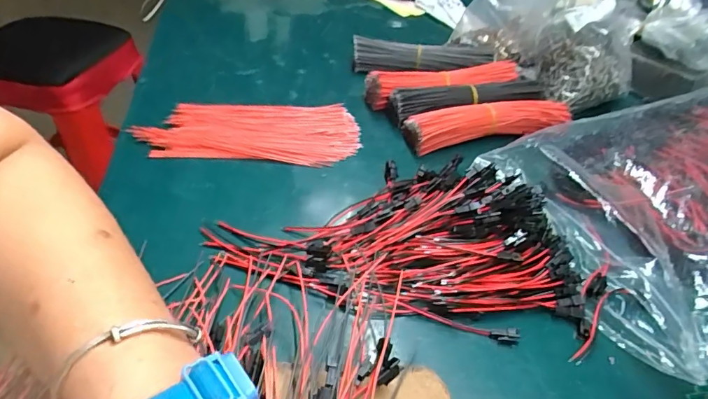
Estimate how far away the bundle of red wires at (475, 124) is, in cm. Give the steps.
Opposite edges: (404, 138), (565, 104)
True size ≈ 17.4 cm
Size in pixels = √((565 − 404)² + (138 − 104)²) = 165 px
Focal length ≈ 470 px
Depth = focal length × true size / size in pixels = 470 × 17.4 / 165 = 49.6 cm
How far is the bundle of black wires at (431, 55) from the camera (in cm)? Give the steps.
Opposite edges: (353, 54), (494, 54)
True size ≈ 18.0 cm
Size in pixels = 494 − 353 = 141 px
Depth = focal length × true size / size in pixels = 470 × 18.0 / 141 = 60.0 cm
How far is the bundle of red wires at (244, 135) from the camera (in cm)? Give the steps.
Opposite edges: (127, 131), (360, 131)
True size ≈ 23.3 cm
Size in pixels = 360 − 127 = 233 px
Depth = focal length × true size / size in pixels = 470 × 23.3 / 233 = 47.0 cm
